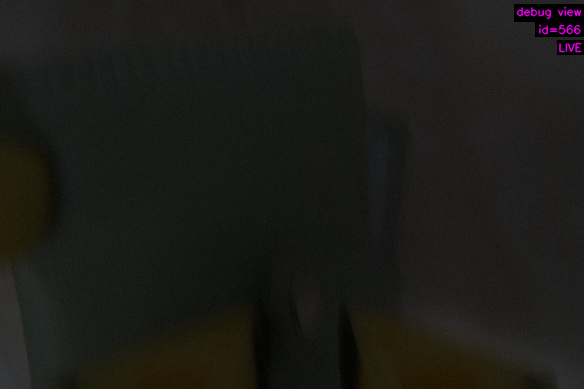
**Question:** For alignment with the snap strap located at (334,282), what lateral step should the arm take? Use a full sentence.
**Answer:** I need to move sideways to line up with the snap strap located at (334,282), and the move is 0.2 inches to the right.

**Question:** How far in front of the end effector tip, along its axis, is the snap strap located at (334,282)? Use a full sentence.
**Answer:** Depth-wise, along the approach, the snap strap located at (334,282) lies in front of the fingers by 0.3 inches.

